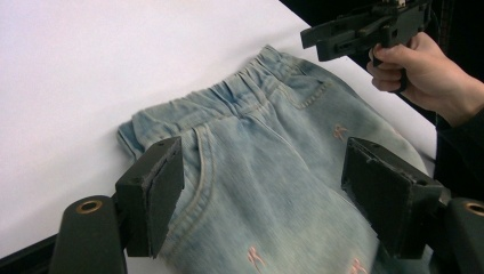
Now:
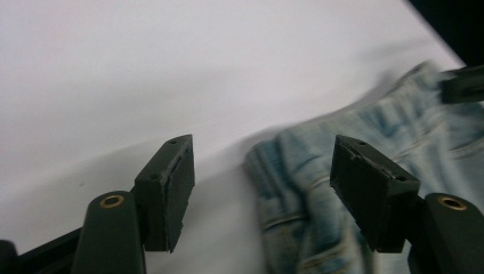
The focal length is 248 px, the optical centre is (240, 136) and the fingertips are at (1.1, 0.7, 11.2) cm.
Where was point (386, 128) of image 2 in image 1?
[233, 97]
